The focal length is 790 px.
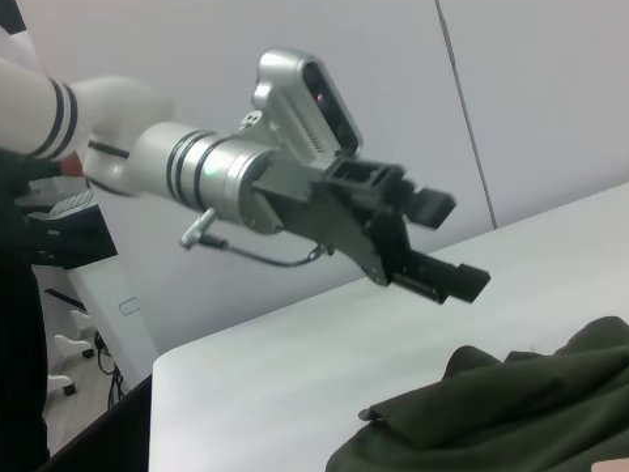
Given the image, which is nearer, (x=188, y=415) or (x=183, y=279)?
(x=188, y=415)

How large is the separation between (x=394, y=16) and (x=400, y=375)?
414mm

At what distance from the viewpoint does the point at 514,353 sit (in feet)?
1.82

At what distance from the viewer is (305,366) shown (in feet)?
2.19

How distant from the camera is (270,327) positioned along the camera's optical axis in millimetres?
805

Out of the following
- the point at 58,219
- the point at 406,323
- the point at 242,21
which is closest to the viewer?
the point at 406,323

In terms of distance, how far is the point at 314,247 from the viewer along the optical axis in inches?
34.03

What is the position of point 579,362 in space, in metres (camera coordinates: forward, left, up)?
(0.485, -0.160, -0.077)

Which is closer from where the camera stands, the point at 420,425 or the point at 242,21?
the point at 420,425

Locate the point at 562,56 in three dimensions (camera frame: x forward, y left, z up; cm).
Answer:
(86.7, -26.5, 19.2)

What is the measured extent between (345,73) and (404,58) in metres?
0.06

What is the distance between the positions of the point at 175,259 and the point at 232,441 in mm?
324

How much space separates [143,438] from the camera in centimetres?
73.4

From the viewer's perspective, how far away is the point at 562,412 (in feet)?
1.48

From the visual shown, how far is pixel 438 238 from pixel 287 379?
30.7 cm

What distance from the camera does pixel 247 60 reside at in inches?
32.61

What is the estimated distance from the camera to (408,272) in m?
0.47

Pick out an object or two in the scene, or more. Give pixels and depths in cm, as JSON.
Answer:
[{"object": "shirt", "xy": [522, 462], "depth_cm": 42.4}]
